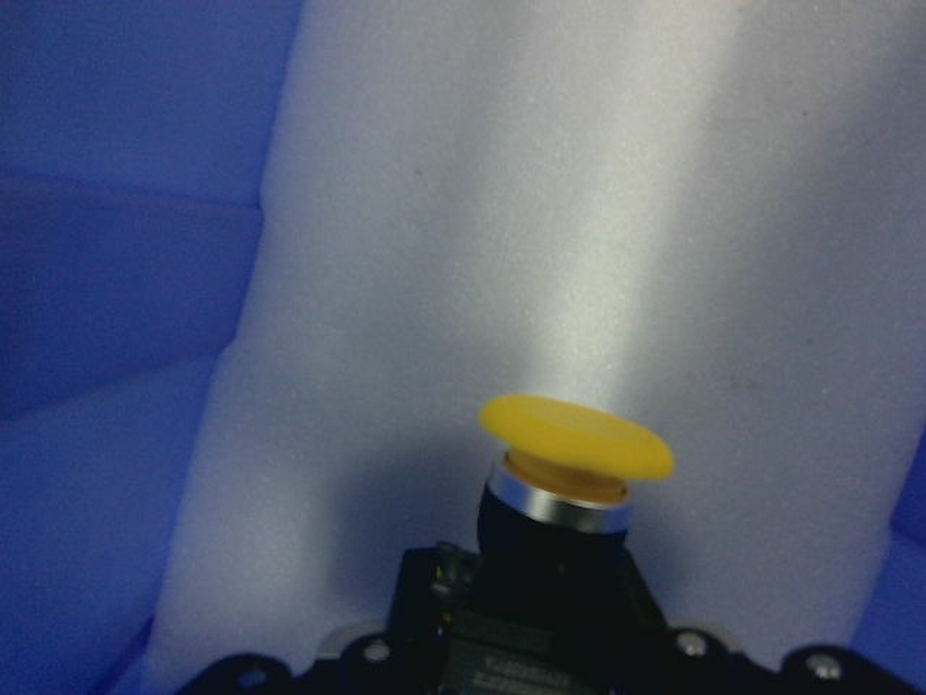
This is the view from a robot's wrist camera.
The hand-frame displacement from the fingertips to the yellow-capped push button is 12 mm to the right, 36 mm up and 10 mm back.
